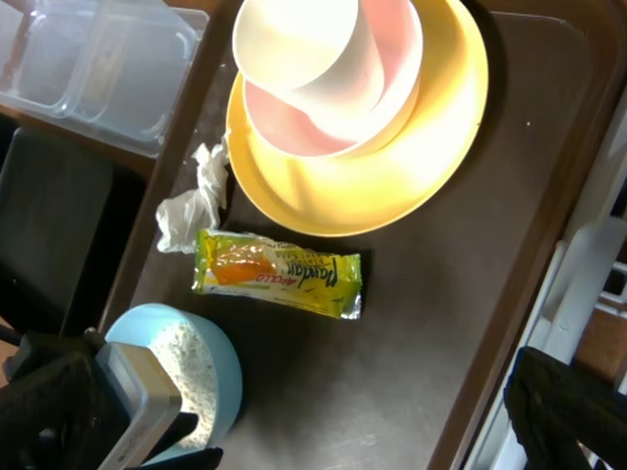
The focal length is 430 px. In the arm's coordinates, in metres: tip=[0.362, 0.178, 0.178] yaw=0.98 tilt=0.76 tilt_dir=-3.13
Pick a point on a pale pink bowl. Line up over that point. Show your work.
Pale pink bowl: pixel (303, 136)
Going straight down, the gripper lands at: (438, 340)
Error right in the picture ≈ -0.079 m
Error up in the picture ≈ 0.135 m
Picture right, in the arm's axes = (cos(yaw), sin(yaw)) = (cos(0.98), sin(0.98)) = (0.557, 0.830)
Picture up, in the arm's axes = (-sin(yaw), cos(yaw)) = (-0.830, 0.557)
Move = error right × picture right + error up × picture up = -0.079 × (0.557, 0.830) + 0.135 × (-0.830, 0.557) = (-0.156, 0.010) m
Goal = tip + move = (0.362, 0.178) + (-0.156, 0.010) = (0.206, 0.188) m
Distance to move = √((-0.156)² + 0.010²) = 0.156 m
Lined up before moving (within 0.02 m)? 0.156 ≥ 0.02, so no
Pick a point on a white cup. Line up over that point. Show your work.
White cup: pixel (303, 39)
Going straight down, the gripper lands at: (438, 340)
Error right in the picture ≈ -0.048 m
Error up in the picture ≈ 0.163 m
Picture right, in the arm's axes = (cos(yaw), sin(yaw)) = (cos(0.98), sin(0.98)) = (0.557, 0.830)
Picture up, in the arm's axes = (-sin(yaw), cos(yaw)) = (-0.830, 0.557)
Move = error right × picture right + error up × picture up = -0.048 × (0.557, 0.830) + 0.163 × (-0.830, 0.557) = (-0.162, 0.051) m
Goal = tip + move = (0.362, 0.178) + (-0.162, 0.051) = (0.200, 0.229) m
Distance to move = √((-0.162)² + 0.051²) = 0.170 m
Lined up before moving (within 0.02 m)? 0.170 ≥ 0.02, so no
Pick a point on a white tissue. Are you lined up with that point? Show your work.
White tissue: pixel (187, 213)
Going straight down, the gripper lands at: (438, 340)
Error right in the picture ≈ -0.175 m
Error up in the picture ≈ 0.090 m
Picture right, in the arm's axes = (cos(yaw), sin(yaw)) = (cos(0.98), sin(0.98)) = (0.557, 0.830)
Picture up, in the arm's axes = (-sin(yaw), cos(yaw)) = (-0.830, 0.557)
Move = error right × picture right + error up × picture up = -0.175 × (0.557, 0.830) + 0.090 × (-0.830, 0.557) = (-0.172, -0.095) m
Goal = tip + move = (0.362, 0.178) + (-0.172, -0.095) = (0.190, 0.083) m
Distance to move = √((-0.172)² + (-0.095)²) = 0.196 m
Lined up (within 0.02 m)? 0.196 ≥ 0.02, so no
